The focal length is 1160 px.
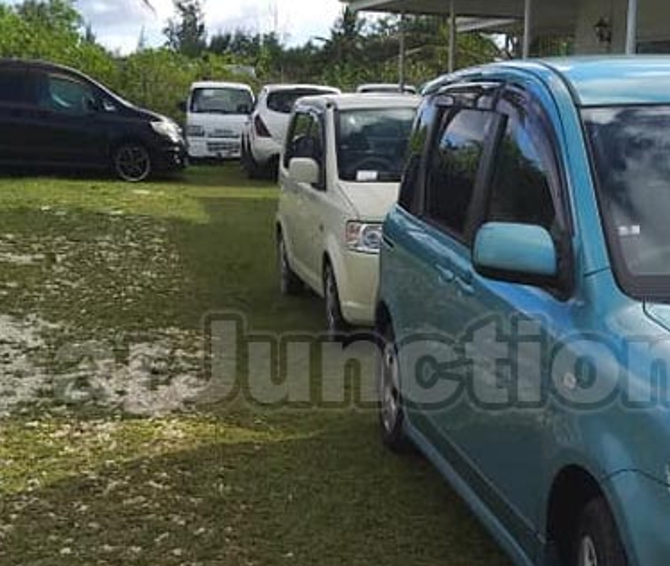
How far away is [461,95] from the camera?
4.94m

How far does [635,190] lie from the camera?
11.4ft

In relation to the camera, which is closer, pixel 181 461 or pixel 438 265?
pixel 438 265

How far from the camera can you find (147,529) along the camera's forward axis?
4.67 m

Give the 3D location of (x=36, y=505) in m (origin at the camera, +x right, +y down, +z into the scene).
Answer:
(-1.23, 0.93, 4.91)

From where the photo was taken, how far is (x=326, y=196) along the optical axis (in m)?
7.87

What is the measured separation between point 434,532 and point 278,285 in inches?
227

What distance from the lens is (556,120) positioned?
376 cm

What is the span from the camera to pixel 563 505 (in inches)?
129

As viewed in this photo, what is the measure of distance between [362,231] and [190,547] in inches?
126

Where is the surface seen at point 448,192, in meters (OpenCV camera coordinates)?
(0.47, -0.37, 4.75)

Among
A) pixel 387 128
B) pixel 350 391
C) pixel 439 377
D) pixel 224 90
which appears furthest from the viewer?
pixel 224 90

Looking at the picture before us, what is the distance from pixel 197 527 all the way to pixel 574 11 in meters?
16.0

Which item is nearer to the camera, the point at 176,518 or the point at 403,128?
the point at 176,518

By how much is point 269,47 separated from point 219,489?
51.2 metres

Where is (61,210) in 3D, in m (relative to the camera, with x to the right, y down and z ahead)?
(-3.33, -0.88, 14.70)

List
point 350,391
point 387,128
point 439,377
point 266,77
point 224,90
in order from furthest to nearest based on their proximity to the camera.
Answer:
point 266,77 > point 224,90 > point 387,128 > point 350,391 > point 439,377

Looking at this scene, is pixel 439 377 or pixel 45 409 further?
pixel 45 409

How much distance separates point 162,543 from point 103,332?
3.96 meters

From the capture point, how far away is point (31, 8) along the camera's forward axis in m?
64.2

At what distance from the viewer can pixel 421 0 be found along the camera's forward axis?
1905cm

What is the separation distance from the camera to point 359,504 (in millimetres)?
4930

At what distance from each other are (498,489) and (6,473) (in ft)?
8.29
